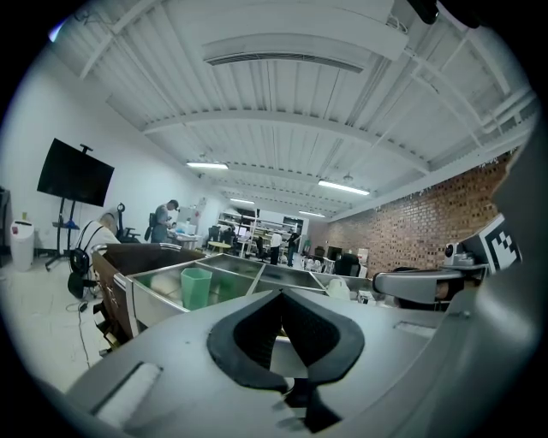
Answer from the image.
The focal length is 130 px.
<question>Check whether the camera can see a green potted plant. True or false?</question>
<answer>False</answer>
<question>How far is the green cup from where the picture was taken? No need to be exact. Tell me briefly.</question>
<answer>Approximately 0.2 m.</answer>
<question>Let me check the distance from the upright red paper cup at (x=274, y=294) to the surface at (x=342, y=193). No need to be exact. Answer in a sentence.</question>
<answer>No upright red paper cup in view, so I can't say.</answer>
<question>Estimate the true distance between the surface at (x=384, y=201) and the surface at (x=276, y=206). No need to be exact. Answer in a sentence.</question>
<answer>The distance is about 3.3 m.</answer>
<question>Depth-wise, which is further back, the surface at (x=216, y=181) or the surface at (x=370, y=179)? Tell me briefly.</question>
<answer>Farther: the surface at (x=216, y=181)</answer>
